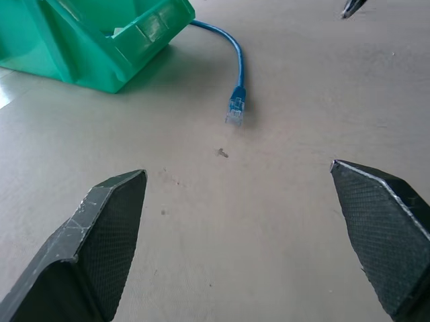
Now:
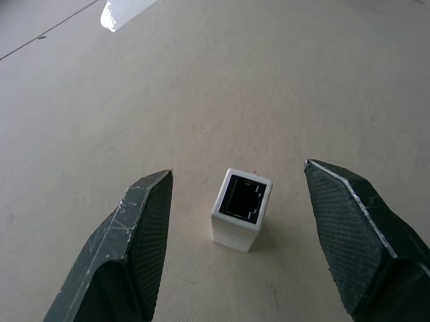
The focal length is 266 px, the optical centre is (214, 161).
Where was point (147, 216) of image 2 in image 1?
on the gripper
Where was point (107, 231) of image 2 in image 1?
on the gripper
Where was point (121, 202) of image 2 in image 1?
on the gripper
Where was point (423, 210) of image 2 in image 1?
out of view
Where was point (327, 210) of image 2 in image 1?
on the gripper
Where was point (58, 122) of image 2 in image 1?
out of view
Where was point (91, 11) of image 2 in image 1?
out of view
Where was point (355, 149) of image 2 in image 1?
out of view
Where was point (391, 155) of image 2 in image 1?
out of view
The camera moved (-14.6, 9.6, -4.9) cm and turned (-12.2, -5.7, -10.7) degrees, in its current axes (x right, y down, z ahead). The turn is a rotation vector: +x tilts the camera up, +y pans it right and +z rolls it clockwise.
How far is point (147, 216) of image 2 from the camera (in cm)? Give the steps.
In image 1: it moves with the camera, so can't triangulate
Depth ≈ 7.1 cm
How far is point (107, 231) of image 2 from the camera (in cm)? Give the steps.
In image 1: it moves with the camera, so can't triangulate
Depth ≈ 6.2 cm
